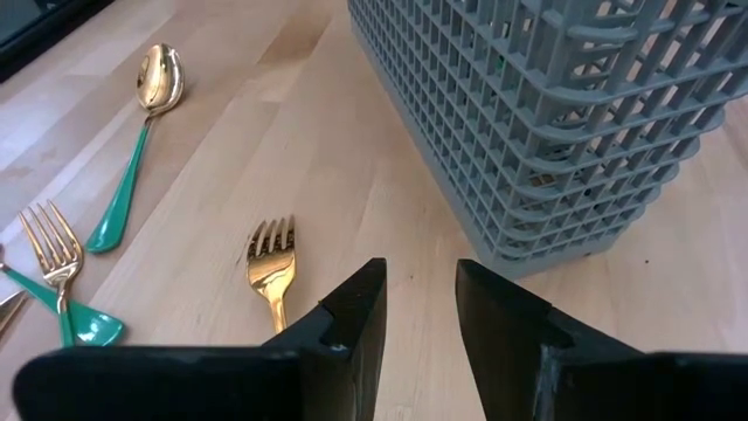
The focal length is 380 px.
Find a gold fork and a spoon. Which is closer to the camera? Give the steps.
Gold fork: at (271, 253), depth ≈ 20.7 cm
Spoon: at (161, 74), depth ≈ 31.8 cm
Compare the depths: 20.7 < 31.8
Closer to the camera: gold fork
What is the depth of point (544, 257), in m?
0.193
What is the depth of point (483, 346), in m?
0.082
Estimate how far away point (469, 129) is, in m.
0.180
